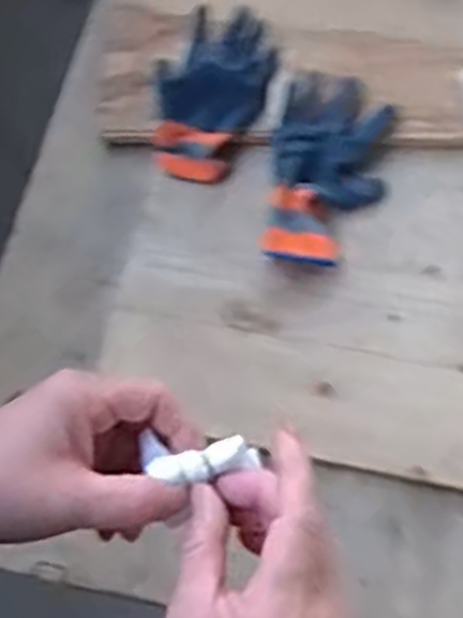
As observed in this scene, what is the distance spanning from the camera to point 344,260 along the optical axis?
2.637 ft

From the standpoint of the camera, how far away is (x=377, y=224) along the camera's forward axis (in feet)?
2.672

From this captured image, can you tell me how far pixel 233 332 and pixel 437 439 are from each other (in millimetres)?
202

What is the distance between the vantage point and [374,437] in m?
0.773

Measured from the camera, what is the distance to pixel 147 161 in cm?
82.5

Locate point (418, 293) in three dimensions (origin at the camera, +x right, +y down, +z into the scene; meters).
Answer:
(0.173, -0.015, 0.803)

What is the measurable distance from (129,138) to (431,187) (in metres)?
0.299

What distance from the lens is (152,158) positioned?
0.824 metres

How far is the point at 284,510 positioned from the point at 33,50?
4.198 ft

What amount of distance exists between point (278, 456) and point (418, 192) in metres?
0.510

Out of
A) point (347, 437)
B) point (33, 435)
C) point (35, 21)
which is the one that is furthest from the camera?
point (35, 21)

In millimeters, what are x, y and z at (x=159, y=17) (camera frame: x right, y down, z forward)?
(-75, -302, 858)

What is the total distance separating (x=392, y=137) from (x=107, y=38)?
0.304 m

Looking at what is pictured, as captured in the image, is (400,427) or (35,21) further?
(35,21)

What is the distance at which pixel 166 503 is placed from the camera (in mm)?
396

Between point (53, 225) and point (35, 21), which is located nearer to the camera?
point (53, 225)

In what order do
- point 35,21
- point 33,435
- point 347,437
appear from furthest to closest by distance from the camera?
1. point 35,21
2. point 347,437
3. point 33,435

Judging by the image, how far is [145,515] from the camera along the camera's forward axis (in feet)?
1.290

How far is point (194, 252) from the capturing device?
0.805m

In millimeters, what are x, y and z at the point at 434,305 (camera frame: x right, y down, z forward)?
(187, -4, 801)

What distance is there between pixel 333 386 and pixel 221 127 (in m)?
0.268

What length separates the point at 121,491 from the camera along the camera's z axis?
385 millimetres
